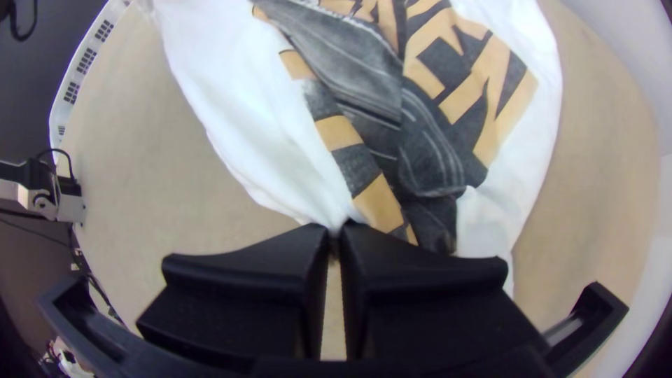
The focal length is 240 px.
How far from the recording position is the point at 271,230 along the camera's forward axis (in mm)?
183

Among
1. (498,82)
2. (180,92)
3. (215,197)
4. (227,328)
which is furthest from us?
(180,92)

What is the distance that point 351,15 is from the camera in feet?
0.54

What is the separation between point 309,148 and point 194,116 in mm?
173

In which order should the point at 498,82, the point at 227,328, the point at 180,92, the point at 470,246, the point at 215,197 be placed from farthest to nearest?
the point at 180,92 > the point at 215,197 > the point at 498,82 > the point at 470,246 > the point at 227,328

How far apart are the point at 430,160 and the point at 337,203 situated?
7.2 centimetres

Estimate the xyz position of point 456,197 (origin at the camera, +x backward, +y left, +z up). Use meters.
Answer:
(-0.134, -0.074, -0.023)

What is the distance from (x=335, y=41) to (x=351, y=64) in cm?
2.5

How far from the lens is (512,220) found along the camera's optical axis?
0.13 meters

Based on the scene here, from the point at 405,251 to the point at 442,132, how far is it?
0.10 meters

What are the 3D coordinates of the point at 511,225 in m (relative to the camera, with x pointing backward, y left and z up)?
(-0.127, -0.118, -0.044)

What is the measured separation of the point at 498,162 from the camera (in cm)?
14.1

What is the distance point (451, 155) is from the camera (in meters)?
0.14

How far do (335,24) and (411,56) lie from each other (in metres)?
0.06

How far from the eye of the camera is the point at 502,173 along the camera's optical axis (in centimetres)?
13.8

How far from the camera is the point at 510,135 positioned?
14.3 centimetres

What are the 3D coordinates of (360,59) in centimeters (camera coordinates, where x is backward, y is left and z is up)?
(-15.9, -1.7, 7.1)

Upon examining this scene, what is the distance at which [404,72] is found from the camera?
151mm

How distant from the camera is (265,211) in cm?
18.6

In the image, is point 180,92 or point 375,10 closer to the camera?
point 375,10

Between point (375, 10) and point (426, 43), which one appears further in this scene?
point (375, 10)

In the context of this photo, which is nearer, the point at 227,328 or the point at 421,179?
the point at 227,328
